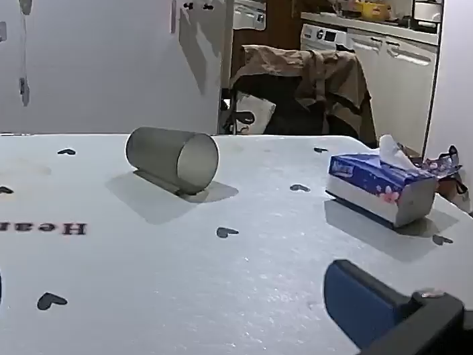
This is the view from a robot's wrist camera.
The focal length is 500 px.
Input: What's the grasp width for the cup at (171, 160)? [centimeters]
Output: 7.3 centimeters
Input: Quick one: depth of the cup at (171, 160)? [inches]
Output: 23.8 inches
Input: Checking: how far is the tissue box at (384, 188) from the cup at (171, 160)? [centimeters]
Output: 25.6 centimeters
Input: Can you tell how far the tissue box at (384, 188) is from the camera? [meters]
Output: 0.534 meters
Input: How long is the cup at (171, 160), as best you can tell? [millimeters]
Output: 126 millimeters
